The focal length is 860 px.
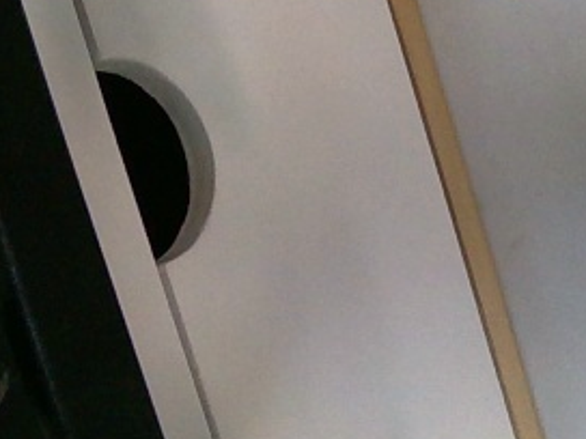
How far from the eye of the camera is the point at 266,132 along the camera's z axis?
0.186 m

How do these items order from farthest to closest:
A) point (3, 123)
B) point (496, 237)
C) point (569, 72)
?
point (496, 237) → point (569, 72) → point (3, 123)

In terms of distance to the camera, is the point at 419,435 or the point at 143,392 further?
the point at 419,435

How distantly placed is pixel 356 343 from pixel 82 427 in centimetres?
10.3

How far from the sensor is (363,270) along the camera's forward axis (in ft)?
0.671

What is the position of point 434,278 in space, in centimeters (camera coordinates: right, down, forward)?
(3.7, 1.5, 22.7)

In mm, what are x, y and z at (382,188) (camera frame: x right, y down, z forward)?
(22, -8, 216)

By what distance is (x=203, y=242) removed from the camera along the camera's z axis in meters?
0.168

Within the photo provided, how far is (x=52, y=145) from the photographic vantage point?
108 millimetres

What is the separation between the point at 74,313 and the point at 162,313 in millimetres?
52

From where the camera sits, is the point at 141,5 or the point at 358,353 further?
the point at 358,353

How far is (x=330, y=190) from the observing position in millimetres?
200

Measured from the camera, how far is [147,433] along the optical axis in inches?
4.36

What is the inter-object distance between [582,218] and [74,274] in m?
0.162

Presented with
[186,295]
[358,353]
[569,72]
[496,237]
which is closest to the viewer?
[186,295]

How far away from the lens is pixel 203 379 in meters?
0.162

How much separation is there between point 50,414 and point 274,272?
8.5 cm

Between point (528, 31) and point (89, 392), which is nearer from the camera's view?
point (89, 392)

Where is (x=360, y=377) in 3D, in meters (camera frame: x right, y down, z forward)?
(0.015, 0.036, 0.197)

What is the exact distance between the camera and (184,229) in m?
0.169

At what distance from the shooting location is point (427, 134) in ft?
0.779

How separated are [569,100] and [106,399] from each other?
16.0 centimetres
